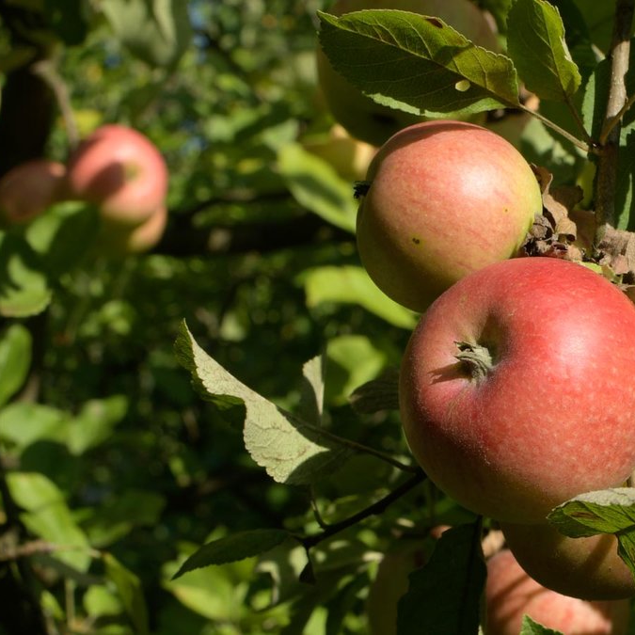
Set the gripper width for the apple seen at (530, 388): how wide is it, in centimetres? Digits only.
7.4
